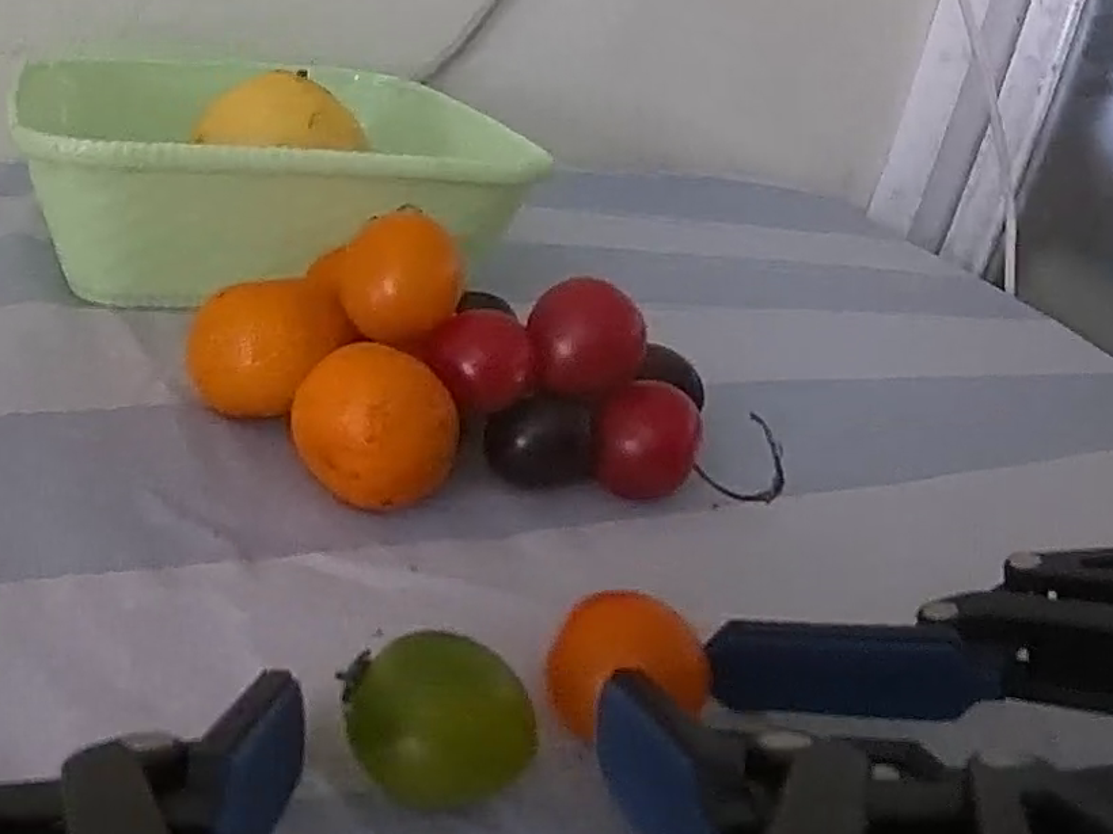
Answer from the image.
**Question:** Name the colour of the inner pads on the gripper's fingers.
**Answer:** Dark blue

**Question:** What is the distance between the camera and the yellow fruit at (280,114), in inches? Round it.
**Answer:** 12 inches

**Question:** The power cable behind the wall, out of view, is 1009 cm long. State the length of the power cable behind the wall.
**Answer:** 1009 cm

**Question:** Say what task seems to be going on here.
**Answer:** A robot seems to be picking up or sorting pieces of produce on a table.

**Question:** will need to grip the green fruit at (439,718), how wide is it
In inches, please. Round it.
**Answer:** 1 inch

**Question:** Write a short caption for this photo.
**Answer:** Colourful round fruit on a striped cloth

